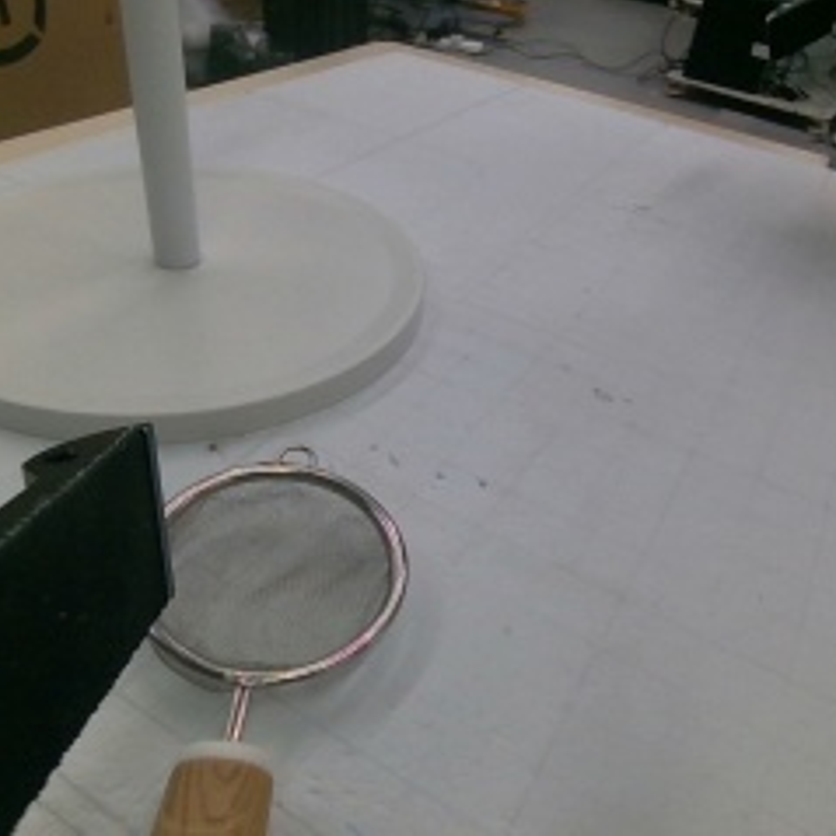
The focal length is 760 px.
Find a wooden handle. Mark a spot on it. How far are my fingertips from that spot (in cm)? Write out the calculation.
Where the fingertips would meet: pixel (519, 466), depth ~ 11.4 cm
Wooden handle: pixel (222, 788), depth ~ 14.8 cm
Forward = object depth - fingertip depth = 14.8 - 11.4 = 3.4 cm
Right of the fingertips ~ -5.5 cm
Down from the fingertips ~ 6.5 cm
Distance = sqrt(forward**2 + right**2 + down**2) = sqrt(3.4**2 + (-5.5)**2 + 6.5**2) = 9.2 cm
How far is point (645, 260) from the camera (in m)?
0.404
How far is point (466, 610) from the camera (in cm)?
21.2
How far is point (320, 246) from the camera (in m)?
0.348
